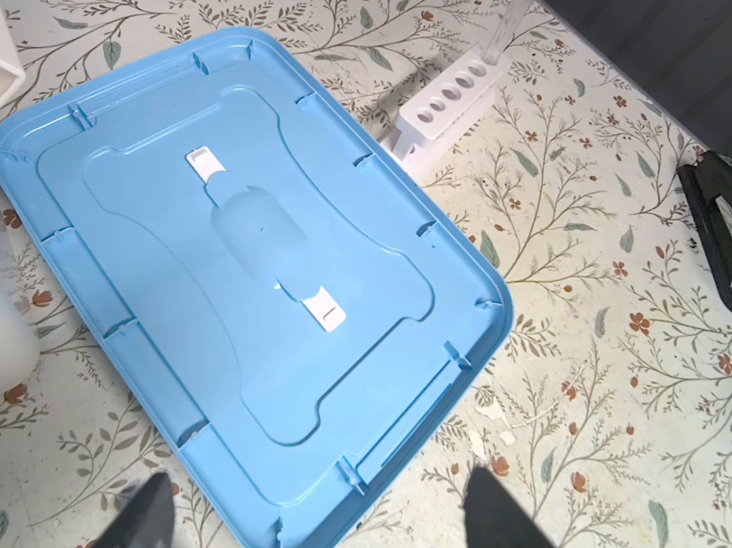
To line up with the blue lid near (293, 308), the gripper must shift left.
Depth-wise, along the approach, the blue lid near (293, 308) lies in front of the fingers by 20 cm.
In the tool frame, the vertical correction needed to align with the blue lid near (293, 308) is 9 cm down.
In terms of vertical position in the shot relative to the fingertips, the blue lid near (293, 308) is further up.
